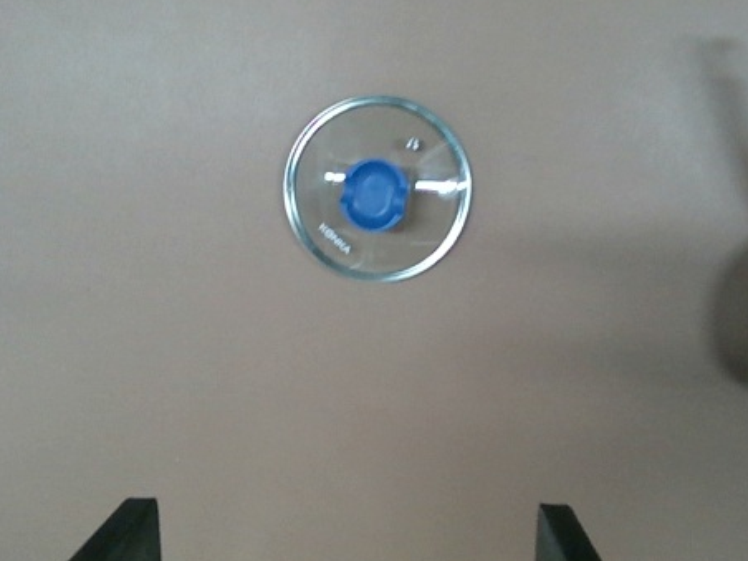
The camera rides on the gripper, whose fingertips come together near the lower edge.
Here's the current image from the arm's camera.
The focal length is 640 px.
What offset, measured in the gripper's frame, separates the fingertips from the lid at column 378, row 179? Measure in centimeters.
0.0 to the right, 12.9 up and 39.4 forward
